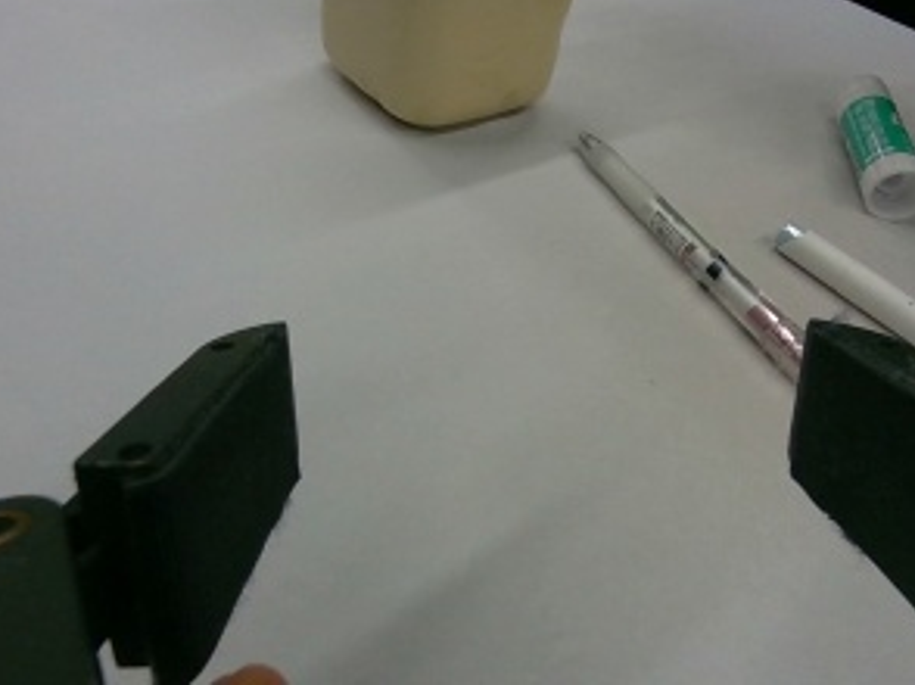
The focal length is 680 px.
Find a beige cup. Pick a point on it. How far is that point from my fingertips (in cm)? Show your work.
Where the fingertips would meet: at (548, 356), depth: about 11.4 cm
Beige cup: at (443, 7), depth: about 23.5 cm
Ahead = object depth - fingertip depth = 23.5 - 11.4 = 12.1 cm
Right of the fingertips: about -2.6 cm
Down from the fingertips: about -11.3 cm
Straight-line distance = sqrt(ahead^2 + right^2 + down^2) = sqrt(12.1^2 + (-2.6)^2 + (-11.3)^2) = 16.8 cm
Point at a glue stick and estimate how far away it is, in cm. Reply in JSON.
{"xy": [891, 175], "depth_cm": 28.5}
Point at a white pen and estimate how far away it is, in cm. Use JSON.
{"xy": [779, 334], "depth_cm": 21.5}
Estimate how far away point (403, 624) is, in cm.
13.8
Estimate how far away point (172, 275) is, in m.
0.20
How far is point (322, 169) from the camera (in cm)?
24.9
